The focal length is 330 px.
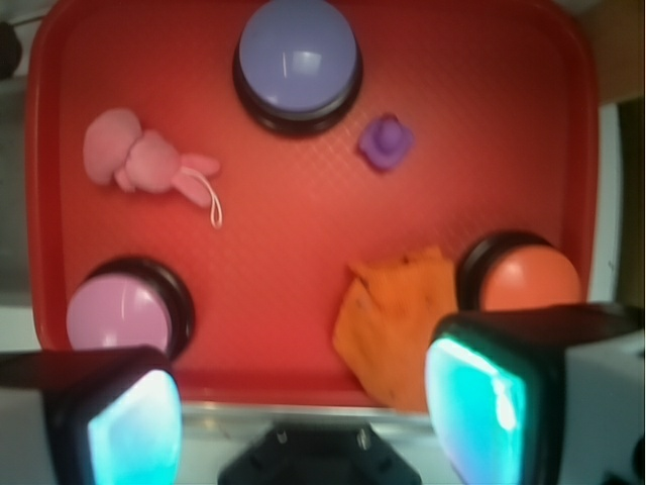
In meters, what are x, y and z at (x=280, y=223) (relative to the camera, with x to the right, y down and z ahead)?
(-0.019, -0.016, 0.234)

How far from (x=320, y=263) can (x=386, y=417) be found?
0.414 feet

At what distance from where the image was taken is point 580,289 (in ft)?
0.763

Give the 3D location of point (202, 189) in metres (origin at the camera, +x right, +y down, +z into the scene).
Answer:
(-0.068, -0.038, 0.217)

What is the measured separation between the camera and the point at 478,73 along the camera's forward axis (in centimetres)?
22.8

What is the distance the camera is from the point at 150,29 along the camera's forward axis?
0.221 m

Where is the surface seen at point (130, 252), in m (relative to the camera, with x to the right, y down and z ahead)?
(-0.126, 0.003, 0.234)

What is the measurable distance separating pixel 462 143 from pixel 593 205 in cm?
10.8

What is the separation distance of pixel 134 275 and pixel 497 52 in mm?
296

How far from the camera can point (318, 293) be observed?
0.783 ft

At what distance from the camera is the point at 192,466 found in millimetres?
249

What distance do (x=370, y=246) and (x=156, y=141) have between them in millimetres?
157

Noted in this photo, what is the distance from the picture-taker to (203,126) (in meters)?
0.228

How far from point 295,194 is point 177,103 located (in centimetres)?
10.3

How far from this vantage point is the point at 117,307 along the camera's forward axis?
206 mm

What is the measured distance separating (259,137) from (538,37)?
0.220 metres

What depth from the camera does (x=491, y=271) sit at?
0.212 meters

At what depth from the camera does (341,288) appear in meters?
0.239
